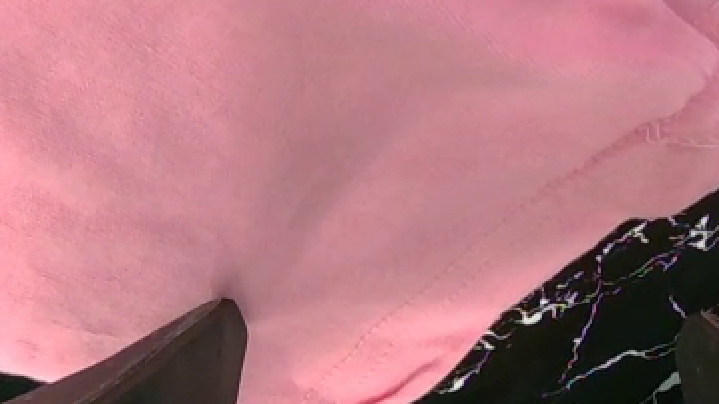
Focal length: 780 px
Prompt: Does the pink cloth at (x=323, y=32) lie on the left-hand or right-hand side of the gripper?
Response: Left.

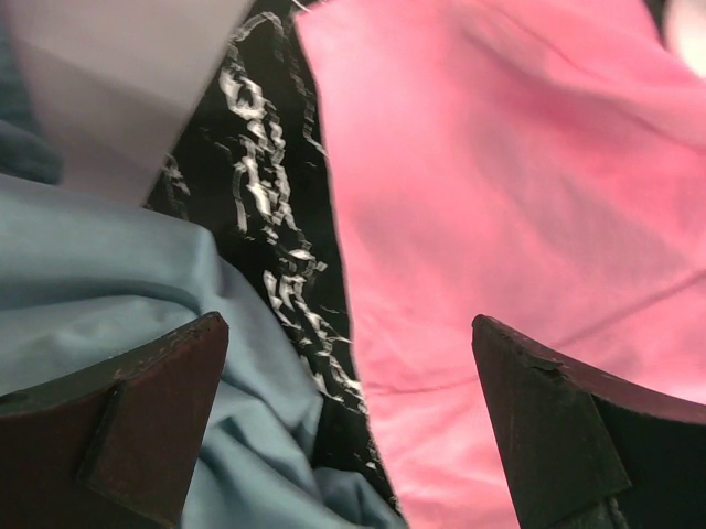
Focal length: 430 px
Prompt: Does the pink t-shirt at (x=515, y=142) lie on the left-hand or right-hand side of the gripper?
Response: Right.

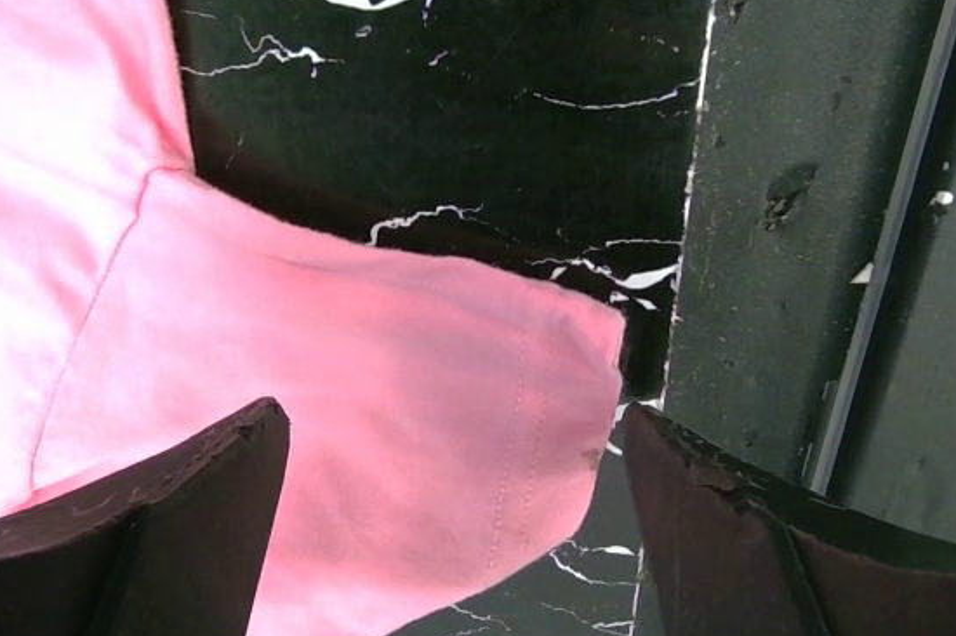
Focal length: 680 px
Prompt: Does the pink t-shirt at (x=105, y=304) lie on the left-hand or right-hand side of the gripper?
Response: Left.

